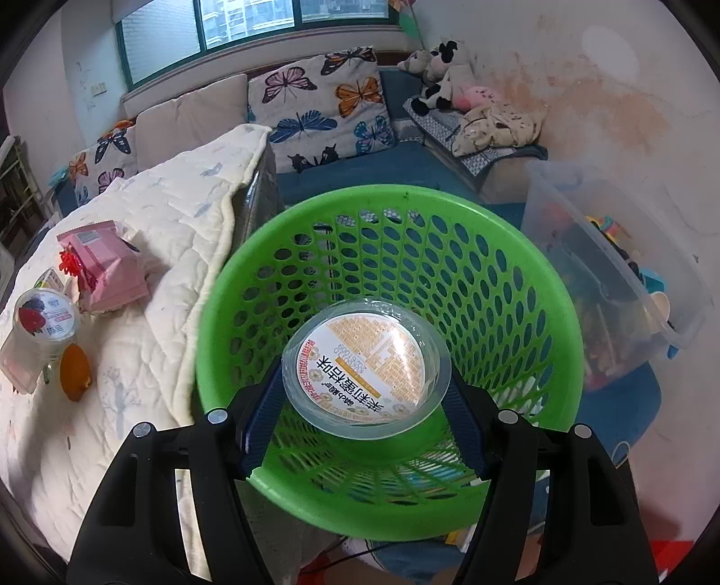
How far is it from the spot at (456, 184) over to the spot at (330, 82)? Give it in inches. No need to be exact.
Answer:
about 25 inches
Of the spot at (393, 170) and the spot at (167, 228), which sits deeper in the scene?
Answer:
the spot at (393, 170)
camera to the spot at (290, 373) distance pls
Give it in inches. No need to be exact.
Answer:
about 4 inches
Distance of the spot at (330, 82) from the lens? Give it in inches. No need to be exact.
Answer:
about 34 inches
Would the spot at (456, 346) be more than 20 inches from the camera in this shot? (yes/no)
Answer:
no
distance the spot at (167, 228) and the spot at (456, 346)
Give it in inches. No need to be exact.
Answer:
about 15 inches
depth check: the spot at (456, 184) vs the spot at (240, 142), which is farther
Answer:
the spot at (456, 184)
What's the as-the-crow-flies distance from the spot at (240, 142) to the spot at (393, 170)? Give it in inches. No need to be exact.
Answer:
about 25 inches
